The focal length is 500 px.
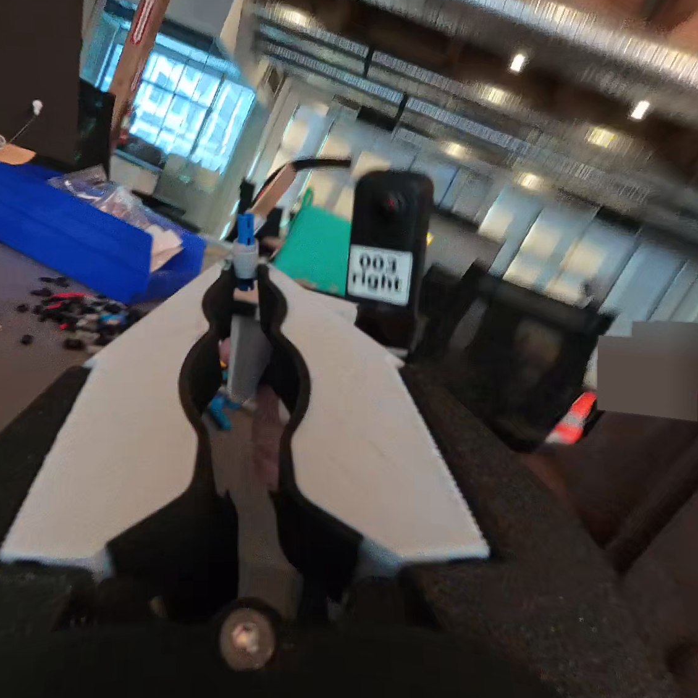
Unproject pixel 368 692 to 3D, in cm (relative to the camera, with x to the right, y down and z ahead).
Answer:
(0.1, 3.3, 5.1)

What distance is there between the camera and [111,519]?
2.51 inches

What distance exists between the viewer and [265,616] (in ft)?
0.185

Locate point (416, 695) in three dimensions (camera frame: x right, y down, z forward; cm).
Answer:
(0.5, 3.3, 5.2)

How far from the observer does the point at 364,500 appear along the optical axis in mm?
74

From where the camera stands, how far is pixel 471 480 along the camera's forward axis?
80 millimetres

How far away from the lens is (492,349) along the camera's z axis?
158.3 centimetres

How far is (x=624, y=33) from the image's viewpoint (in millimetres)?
3361

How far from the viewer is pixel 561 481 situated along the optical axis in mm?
455

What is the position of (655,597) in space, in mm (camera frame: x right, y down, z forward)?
(160, 135, 325)

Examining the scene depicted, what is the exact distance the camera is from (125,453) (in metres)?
0.073

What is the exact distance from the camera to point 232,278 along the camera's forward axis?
124 millimetres
